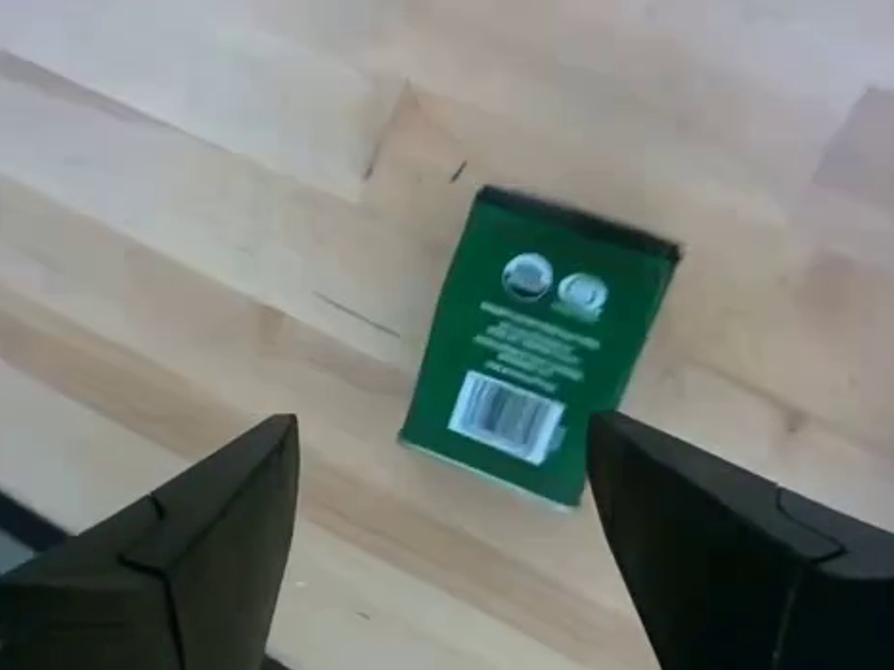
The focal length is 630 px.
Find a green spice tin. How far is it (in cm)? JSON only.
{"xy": [540, 349], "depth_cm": 17.5}
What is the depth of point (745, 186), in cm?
17.9
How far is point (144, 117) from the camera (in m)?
0.230
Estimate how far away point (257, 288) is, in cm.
23.0
